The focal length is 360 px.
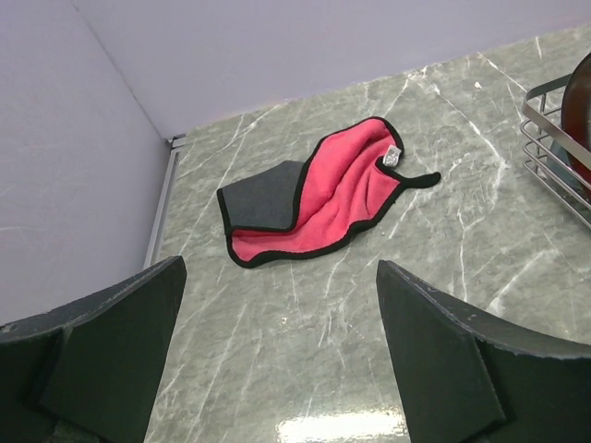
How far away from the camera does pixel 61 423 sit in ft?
0.244

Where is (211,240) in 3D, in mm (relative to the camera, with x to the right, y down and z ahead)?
(-113, 23, 498)

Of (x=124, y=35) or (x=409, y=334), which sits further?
(x=124, y=35)

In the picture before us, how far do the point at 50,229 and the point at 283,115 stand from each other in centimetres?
39.7

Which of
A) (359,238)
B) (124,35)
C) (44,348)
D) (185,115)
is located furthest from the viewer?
(185,115)

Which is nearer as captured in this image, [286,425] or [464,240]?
[286,425]

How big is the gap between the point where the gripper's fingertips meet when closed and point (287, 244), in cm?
30.5

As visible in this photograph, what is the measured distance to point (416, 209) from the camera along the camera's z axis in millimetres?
442

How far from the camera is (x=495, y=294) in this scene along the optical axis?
0.356 m

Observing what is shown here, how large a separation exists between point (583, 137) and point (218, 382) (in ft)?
1.357

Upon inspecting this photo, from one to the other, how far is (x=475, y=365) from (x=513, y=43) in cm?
70.0

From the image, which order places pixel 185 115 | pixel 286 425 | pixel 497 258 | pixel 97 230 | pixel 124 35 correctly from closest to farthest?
pixel 286 425, pixel 497 258, pixel 97 230, pixel 124 35, pixel 185 115

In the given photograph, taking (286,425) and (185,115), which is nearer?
(286,425)

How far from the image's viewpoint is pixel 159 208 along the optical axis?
59.8 cm

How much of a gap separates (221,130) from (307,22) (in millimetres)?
232

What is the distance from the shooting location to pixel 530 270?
361 mm

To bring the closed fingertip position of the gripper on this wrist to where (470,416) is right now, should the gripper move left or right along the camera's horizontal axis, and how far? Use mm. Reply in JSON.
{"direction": "right", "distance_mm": 40}

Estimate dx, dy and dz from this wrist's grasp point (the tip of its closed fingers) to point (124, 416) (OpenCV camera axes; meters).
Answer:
(-0.041, 0.036, -0.051)

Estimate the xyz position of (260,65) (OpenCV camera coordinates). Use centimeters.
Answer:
(-5.7, -26.9, 61.3)

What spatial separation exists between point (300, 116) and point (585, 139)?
41.0cm

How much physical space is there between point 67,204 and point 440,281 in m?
0.436

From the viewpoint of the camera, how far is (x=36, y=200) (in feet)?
1.268

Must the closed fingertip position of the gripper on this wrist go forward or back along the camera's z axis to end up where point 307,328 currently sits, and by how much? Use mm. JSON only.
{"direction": "forward", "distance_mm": 237}

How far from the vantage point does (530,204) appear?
16.00 inches

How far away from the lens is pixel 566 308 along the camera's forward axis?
33.2 cm

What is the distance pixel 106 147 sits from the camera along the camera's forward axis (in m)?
0.527

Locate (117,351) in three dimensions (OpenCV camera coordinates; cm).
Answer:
(-4.7, 3.4, 9.5)
